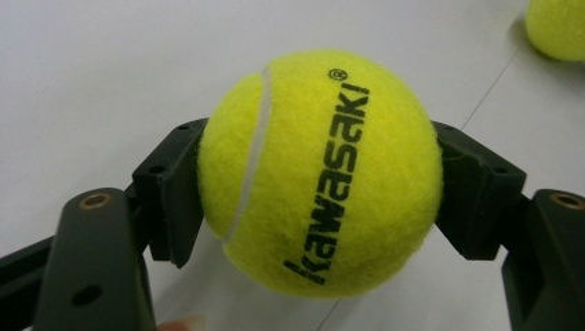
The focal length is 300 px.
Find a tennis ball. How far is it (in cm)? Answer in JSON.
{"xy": [319, 156], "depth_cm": 6.7}
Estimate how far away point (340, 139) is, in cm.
6.7
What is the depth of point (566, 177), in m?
0.169
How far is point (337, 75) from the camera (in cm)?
7.4
